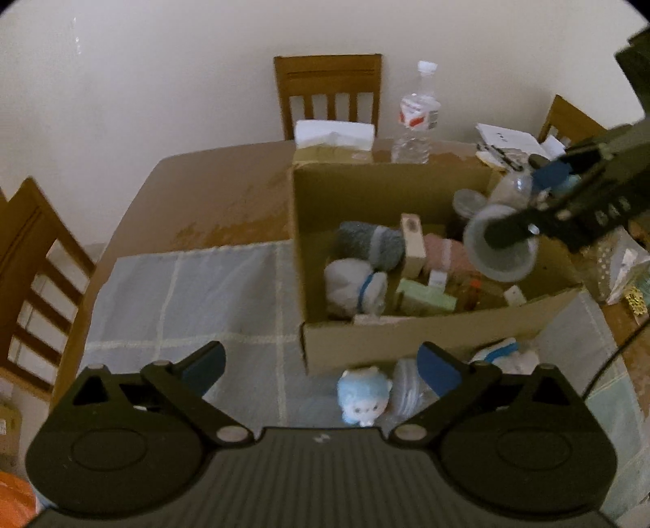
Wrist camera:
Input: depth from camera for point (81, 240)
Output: roughly 53.3in
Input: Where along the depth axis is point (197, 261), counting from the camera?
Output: roughly 15.3in
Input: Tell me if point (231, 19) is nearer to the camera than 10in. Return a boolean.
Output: false
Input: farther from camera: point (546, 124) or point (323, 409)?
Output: point (546, 124)
